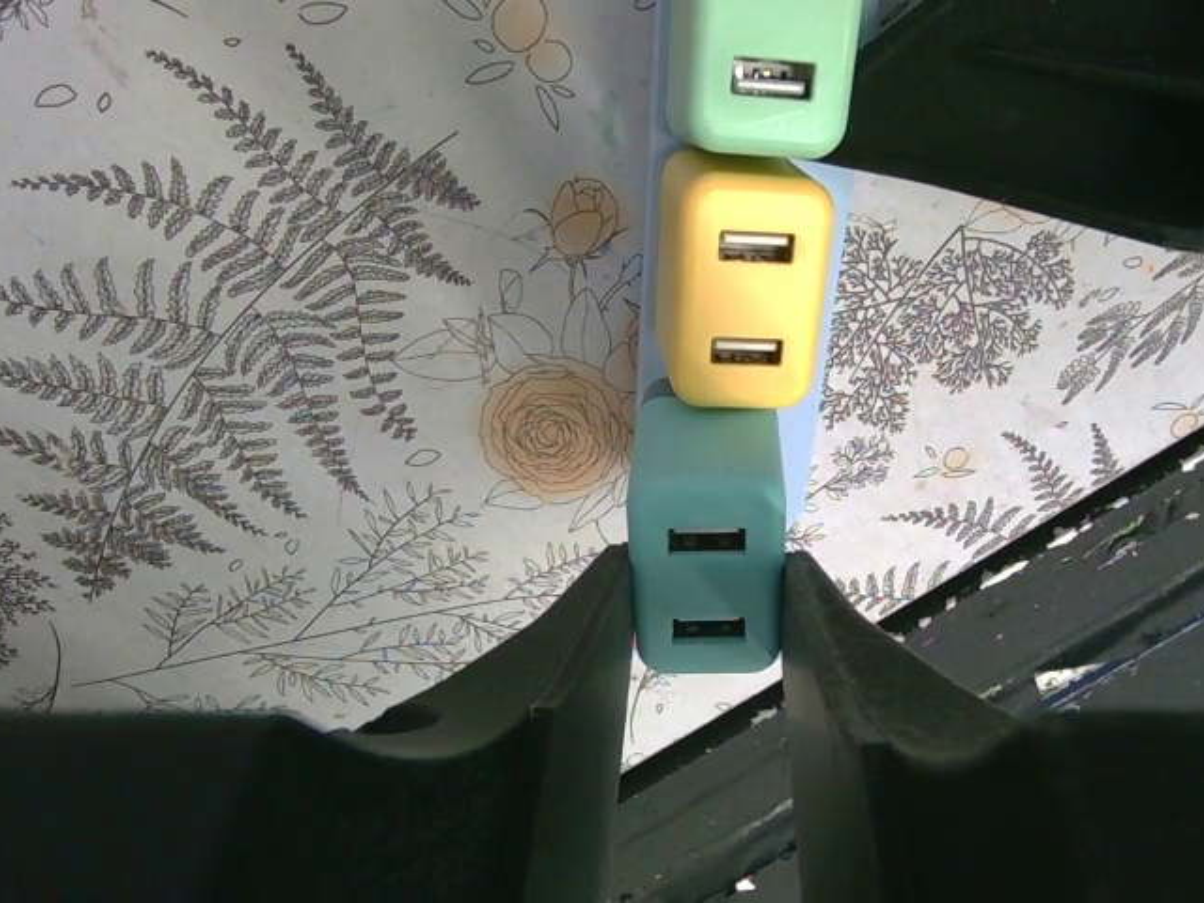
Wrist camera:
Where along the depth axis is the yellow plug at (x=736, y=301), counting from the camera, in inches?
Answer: 5.4in.
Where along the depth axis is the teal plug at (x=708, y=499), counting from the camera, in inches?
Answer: 5.0in.
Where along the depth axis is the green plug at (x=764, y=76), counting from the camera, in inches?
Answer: 4.8in.
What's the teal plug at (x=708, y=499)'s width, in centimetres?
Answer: 2.5cm
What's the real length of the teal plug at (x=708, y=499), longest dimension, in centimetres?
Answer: I'd say 4.6cm.
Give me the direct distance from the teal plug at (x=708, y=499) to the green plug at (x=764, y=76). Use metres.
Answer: Around 0.064m, point to point.
